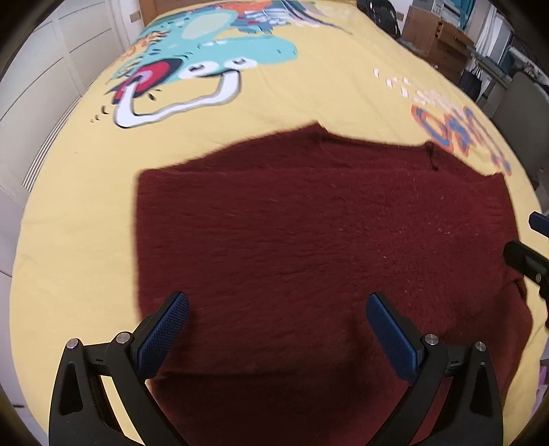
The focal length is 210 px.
Find the real distance, not the image one, between the surface at (263, 197) and the surface at (261, 330). [inches] -> About 4.0 inches.
Find the real distance, not the image one, between the surface at (434, 176) and the surface at (374, 121). [inches] -> About 4.2 inches.
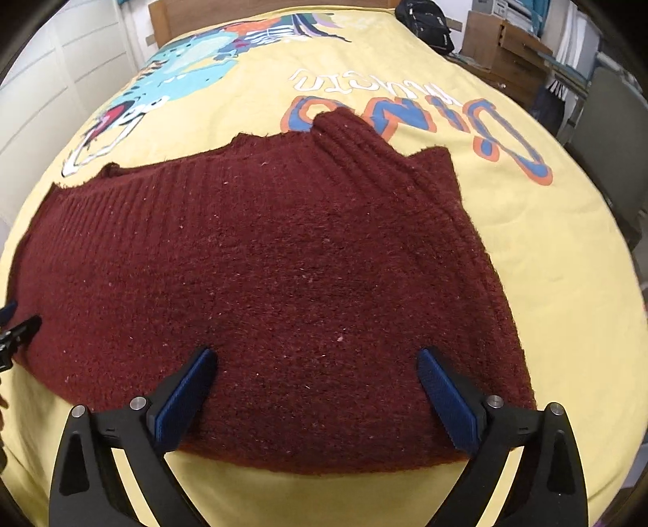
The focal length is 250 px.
Find the real distance, not the image one, between the surface at (148, 219) and the surface at (172, 93). [inches] -> About 17.7 inches.
Find the real distance, not the image one, between the surface at (398, 436) and the surface at (234, 351). [inches] -> About 3.1 inches.
